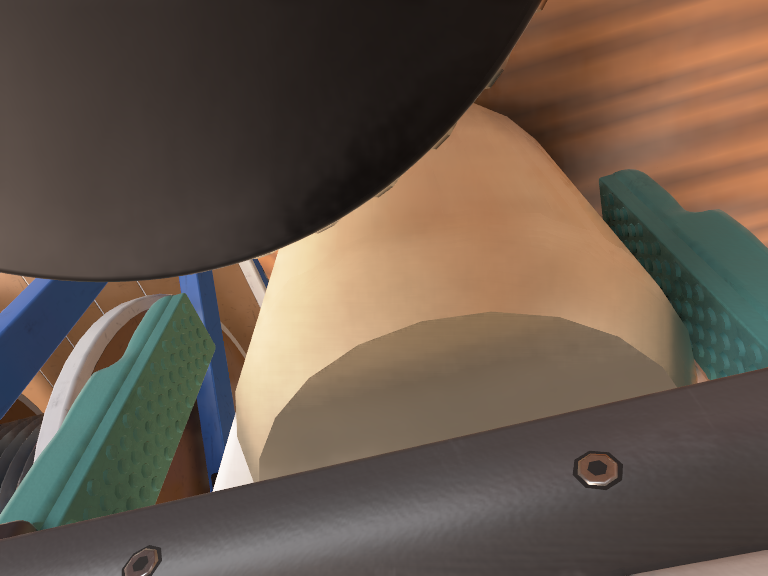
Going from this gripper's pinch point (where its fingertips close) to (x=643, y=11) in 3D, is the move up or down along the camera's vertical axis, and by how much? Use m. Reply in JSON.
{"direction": "up", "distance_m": 0.069}

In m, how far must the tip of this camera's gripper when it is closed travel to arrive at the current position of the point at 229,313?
0.86

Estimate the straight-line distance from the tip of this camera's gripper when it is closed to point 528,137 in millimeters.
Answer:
53

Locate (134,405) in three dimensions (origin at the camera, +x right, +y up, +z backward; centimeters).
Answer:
(-5.3, -2.5, -12.0)

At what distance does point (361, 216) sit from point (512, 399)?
0.136ft

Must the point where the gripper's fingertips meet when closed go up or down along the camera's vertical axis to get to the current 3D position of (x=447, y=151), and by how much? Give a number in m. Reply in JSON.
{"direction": "up", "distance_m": 0.024}

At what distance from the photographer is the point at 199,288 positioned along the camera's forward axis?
766 mm

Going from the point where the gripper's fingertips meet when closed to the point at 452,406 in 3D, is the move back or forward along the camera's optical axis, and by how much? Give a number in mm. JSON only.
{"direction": "back", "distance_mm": 63}

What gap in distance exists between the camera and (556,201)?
10.6 centimetres

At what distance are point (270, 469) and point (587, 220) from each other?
0.07 metres

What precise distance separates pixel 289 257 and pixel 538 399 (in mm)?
56

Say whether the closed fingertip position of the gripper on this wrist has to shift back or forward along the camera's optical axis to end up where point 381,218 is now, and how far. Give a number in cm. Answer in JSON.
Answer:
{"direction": "back", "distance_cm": 5.4}

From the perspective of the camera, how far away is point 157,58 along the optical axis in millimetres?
39

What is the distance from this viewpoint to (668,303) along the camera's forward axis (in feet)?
0.32

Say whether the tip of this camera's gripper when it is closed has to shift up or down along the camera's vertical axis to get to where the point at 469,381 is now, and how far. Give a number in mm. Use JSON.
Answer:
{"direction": "down", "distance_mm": 20}

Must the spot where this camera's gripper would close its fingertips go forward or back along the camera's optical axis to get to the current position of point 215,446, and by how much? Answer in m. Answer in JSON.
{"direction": "forward", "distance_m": 0.567}

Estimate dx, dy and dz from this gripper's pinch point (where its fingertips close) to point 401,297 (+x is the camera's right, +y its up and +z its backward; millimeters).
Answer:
(0, -7, 68)

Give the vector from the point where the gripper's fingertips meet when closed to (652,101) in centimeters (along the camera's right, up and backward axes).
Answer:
(7.5, 4.9, -1.2)

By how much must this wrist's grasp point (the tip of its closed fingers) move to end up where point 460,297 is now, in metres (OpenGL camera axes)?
(0.009, -0.007, 0.070)

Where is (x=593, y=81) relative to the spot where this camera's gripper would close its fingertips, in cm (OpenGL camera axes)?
(5.7, 5.3, -0.8)
